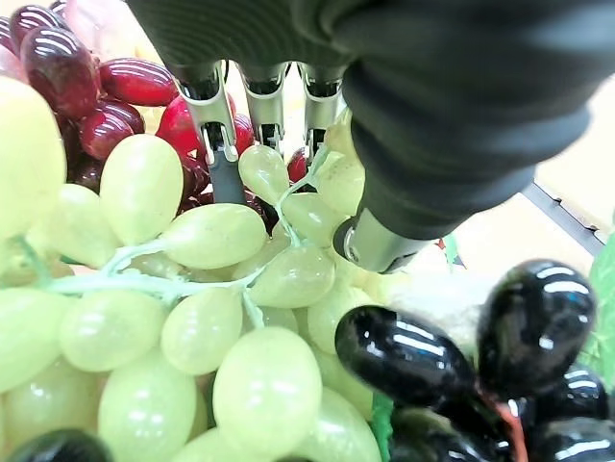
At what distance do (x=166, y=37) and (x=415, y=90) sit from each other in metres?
0.063

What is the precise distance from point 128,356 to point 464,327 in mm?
100

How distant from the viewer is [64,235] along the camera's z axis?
100 millimetres

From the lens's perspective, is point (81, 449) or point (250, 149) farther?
point (250, 149)

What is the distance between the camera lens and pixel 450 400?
80mm

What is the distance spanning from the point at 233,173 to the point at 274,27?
0.079 meters

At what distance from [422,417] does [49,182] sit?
0.442 feet

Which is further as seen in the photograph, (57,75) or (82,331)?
(57,75)

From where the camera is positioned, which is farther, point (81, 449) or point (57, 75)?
point (57, 75)

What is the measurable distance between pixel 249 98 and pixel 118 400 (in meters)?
0.121

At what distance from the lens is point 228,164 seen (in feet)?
0.441

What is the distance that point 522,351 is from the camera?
0.070 meters

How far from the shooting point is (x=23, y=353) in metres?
0.086

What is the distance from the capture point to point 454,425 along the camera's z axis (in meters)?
0.080

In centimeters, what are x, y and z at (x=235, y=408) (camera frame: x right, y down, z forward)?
(-2.1, 4.3, 8.1)

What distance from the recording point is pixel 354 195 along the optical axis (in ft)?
0.368

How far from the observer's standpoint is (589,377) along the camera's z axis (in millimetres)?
84

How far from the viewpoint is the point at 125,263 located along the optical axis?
4.07 inches

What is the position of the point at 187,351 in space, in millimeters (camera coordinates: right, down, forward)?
(-39, 32, 93)

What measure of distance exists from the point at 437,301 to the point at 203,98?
0.107 m

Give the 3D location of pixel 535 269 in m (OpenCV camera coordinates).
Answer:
(0.053, 0.005, 0.072)
